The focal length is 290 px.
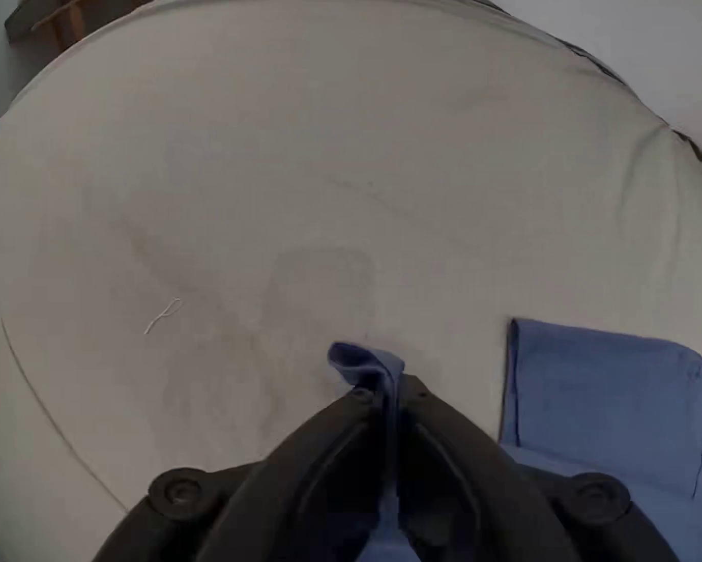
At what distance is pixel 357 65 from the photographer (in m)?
0.23

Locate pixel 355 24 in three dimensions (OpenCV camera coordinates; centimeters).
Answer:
(-0.8, -33.8, 28.4)

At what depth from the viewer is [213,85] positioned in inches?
8.01

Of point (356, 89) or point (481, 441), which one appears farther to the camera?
point (356, 89)

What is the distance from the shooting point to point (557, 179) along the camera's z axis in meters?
0.20

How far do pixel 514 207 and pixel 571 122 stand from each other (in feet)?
0.73

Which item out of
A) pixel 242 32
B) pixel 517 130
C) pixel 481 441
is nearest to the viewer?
pixel 481 441

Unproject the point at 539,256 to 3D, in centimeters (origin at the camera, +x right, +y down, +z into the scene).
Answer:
(12.3, -1.4, 16.2)

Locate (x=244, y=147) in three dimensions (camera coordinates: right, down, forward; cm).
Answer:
(-7.5, -8.8, 17.5)

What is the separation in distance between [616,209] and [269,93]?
342 mm

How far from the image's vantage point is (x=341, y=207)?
0.534 ft

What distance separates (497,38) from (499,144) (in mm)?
371

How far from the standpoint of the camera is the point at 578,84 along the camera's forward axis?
327 millimetres

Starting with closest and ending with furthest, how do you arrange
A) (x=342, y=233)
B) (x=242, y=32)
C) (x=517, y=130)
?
(x=342, y=233)
(x=517, y=130)
(x=242, y=32)

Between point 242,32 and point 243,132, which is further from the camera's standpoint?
point 242,32

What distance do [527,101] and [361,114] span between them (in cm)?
21.8

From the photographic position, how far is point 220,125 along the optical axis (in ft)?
0.60

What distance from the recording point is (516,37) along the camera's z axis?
1.239 feet

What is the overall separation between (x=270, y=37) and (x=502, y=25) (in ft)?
1.76

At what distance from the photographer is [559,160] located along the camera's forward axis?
0.21 m

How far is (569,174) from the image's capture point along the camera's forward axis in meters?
0.20

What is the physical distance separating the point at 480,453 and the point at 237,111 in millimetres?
250
